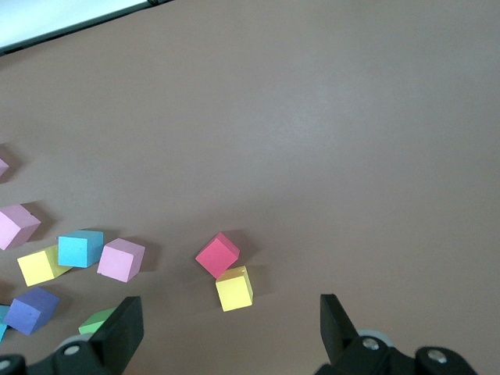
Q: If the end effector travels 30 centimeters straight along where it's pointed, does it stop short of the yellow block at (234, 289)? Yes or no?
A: yes
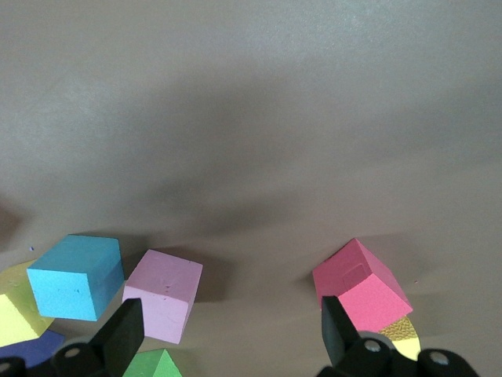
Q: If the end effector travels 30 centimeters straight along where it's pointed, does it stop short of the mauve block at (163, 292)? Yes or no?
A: no
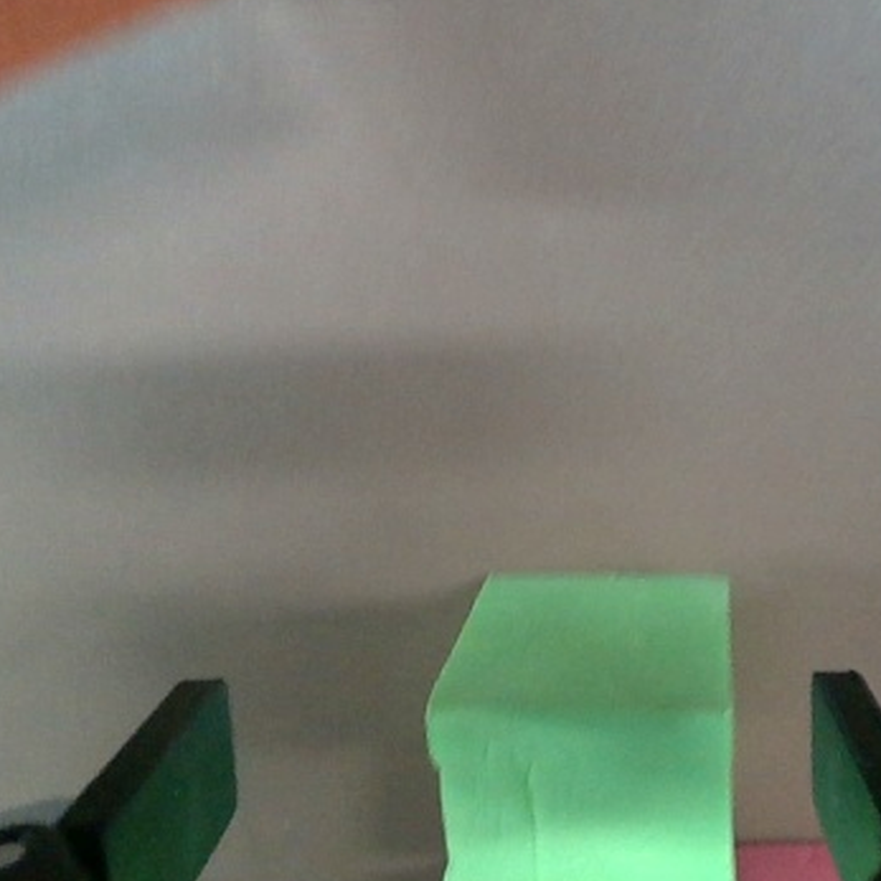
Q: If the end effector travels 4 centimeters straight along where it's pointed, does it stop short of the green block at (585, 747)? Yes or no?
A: no
